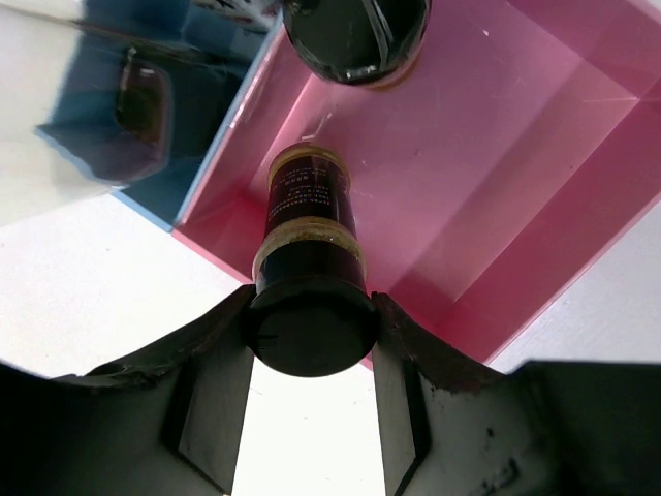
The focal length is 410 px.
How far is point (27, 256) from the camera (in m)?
0.292
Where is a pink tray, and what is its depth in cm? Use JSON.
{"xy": [501, 167], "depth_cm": 21.4}
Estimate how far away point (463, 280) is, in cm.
23.9
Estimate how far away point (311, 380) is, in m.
0.285
